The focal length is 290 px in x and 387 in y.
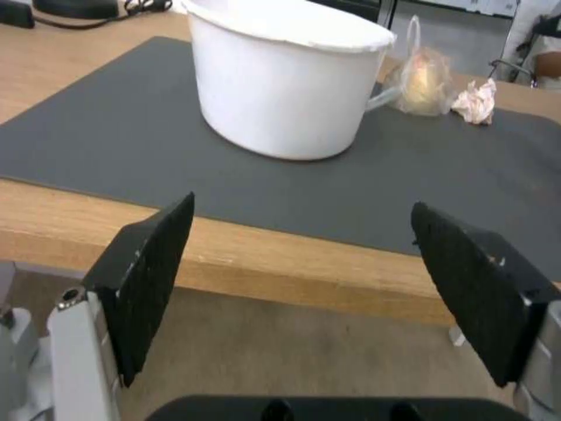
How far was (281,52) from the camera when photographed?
213mm

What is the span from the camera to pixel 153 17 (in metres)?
0.609

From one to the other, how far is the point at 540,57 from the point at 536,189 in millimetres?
1944

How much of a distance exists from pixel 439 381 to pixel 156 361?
95.2 centimetres

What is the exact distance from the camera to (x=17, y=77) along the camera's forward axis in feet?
1.019

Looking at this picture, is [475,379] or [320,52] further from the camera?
[475,379]

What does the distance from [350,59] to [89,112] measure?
0.824 feet

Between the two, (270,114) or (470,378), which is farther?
(470,378)

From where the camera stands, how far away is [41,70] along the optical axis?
13.07 inches

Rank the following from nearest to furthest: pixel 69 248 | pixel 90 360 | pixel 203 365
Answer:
pixel 90 360, pixel 69 248, pixel 203 365

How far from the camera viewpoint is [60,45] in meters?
0.401

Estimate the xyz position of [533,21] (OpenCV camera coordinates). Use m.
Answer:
(1.711, -0.970, 1.910)

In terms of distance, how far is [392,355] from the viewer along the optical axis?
40.23 inches

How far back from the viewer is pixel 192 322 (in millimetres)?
1025

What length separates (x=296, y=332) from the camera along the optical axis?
1.039 m

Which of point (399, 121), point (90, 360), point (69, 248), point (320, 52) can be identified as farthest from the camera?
point (399, 121)

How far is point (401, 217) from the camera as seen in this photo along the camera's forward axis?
0.246 metres

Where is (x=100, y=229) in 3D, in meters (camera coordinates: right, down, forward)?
(-0.117, 0.008, 0.183)

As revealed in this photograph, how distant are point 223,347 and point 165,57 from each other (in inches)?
29.65

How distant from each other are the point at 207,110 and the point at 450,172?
0.269 m

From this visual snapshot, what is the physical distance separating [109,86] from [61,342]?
328mm

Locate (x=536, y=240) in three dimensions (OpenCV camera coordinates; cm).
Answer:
(23.1, 1.8, 25.4)

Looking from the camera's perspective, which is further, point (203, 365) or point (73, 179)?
point (203, 365)
